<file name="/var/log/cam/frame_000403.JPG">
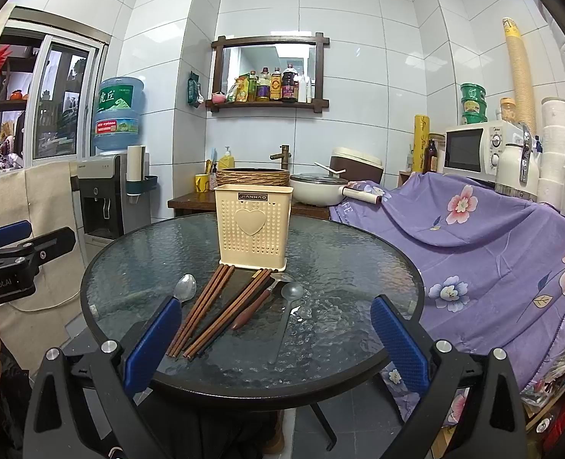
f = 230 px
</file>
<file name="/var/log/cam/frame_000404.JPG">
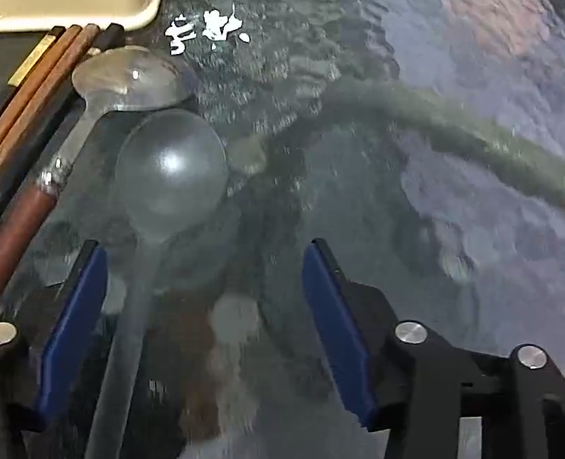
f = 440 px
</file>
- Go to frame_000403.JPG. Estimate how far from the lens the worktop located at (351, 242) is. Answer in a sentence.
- It's roughly 64.2 cm from the lens.
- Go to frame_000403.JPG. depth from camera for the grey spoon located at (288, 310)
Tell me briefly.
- Somewhere near 33.3 cm.
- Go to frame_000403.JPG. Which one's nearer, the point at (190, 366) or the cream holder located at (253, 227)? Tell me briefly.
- The point at (190, 366), it seems.
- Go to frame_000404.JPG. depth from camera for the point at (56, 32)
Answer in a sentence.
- It's 16.0 cm away.
